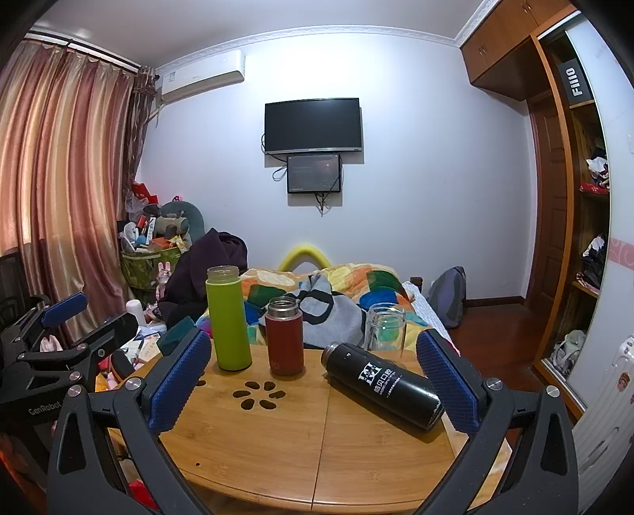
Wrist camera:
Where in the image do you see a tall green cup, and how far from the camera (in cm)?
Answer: x=229, y=319, 37.6 cm
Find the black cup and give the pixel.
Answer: x=382, y=386
